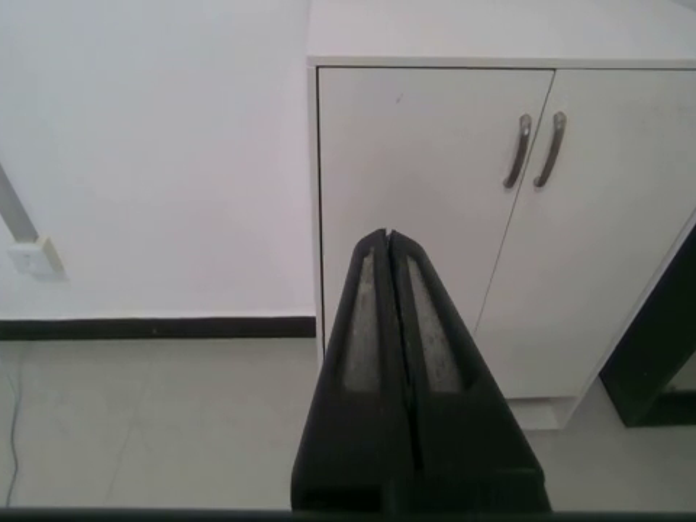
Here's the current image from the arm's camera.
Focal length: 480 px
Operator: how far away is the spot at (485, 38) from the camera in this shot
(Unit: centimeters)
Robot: 57 cm
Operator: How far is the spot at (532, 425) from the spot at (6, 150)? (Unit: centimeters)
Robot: 124 cm
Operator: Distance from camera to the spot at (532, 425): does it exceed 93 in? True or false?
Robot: False
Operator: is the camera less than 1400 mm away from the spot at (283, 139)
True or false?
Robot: True
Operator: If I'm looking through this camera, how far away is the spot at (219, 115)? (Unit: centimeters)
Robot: 88 cm
